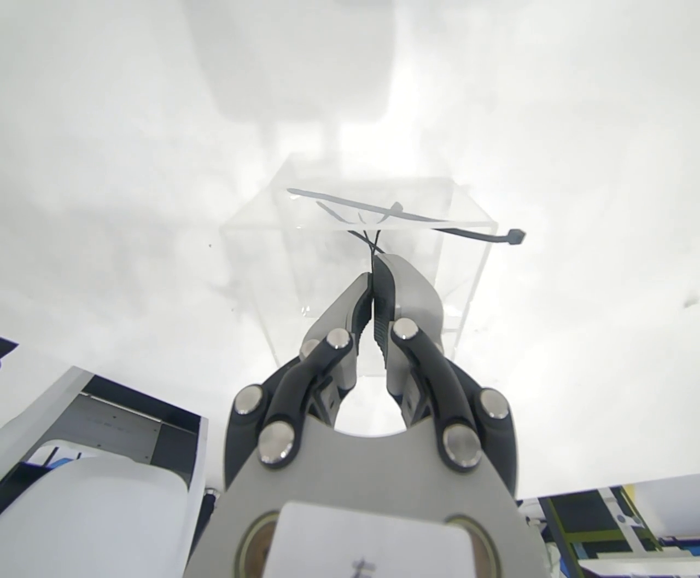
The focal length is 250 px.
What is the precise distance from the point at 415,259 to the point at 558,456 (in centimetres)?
38.9

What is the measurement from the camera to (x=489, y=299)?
0.158 m

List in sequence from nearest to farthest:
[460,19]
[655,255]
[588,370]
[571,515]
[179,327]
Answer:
[460,19]
[655,255]
[179,327]
[588,370]
[571,515]

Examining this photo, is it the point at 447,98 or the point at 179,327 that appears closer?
the point at 447,98

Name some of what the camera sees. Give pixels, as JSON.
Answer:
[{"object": "clear box", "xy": [464, 284]}, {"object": "zip tie", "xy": [408, 216]}]

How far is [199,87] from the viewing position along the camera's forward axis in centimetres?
9.2

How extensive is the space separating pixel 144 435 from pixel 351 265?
660mm

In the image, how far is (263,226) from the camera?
0.126 metres

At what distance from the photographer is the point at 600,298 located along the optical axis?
0.519 feet

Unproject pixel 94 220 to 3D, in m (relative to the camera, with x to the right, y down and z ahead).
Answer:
(-0.139, -0.025, 0.123)

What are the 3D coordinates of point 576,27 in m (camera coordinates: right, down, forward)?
(0.071, -0.084, 0.084)

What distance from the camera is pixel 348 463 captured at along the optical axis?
55mm

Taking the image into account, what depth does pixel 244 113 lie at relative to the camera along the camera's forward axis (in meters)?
0.097

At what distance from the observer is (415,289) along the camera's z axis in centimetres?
10.2

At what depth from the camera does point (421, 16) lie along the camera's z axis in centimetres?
8.2

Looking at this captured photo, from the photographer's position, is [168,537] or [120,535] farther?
[168,537]

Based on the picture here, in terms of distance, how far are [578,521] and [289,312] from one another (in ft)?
10.203
